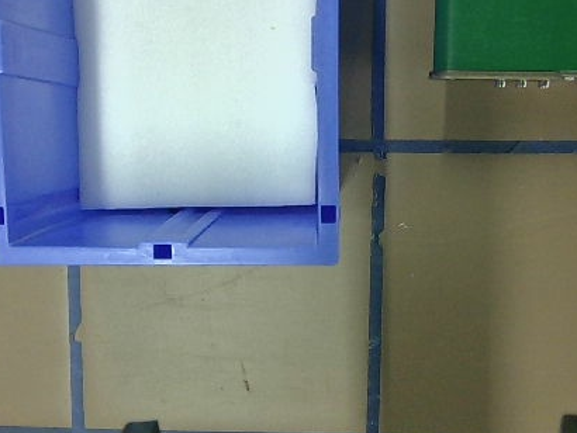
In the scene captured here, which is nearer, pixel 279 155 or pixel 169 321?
pixel 279 155

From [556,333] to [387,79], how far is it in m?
0.239

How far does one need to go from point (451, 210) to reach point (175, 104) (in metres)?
0.222

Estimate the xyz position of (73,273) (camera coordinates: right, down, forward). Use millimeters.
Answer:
(-171, 45, 526)

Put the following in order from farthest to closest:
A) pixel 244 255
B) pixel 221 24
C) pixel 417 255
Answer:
pixel 417 255, pixel 221 24, pixel 244 255

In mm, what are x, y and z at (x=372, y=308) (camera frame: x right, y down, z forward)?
(66, 73, 514)

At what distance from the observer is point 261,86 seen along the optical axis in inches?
18.20

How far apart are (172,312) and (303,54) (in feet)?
0.749

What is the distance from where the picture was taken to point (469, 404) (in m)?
0.520

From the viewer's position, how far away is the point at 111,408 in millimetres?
541

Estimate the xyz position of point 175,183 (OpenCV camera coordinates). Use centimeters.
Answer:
(-8.2, -2.4, 47.3)

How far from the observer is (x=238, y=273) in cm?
51.7

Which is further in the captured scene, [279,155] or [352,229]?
[352,229]

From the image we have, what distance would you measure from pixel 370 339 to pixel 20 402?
292mm

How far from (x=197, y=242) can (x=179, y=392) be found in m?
0.196

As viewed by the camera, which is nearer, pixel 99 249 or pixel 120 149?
pixel 99 249

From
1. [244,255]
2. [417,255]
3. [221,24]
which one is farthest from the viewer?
[417,255]

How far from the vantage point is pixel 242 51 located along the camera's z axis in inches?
18.10

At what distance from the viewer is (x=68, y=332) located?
21.02 inches

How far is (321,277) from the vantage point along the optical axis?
20.18 inches

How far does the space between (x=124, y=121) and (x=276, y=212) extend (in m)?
0.127

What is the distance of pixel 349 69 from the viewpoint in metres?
0.487

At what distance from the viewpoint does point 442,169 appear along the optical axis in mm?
493
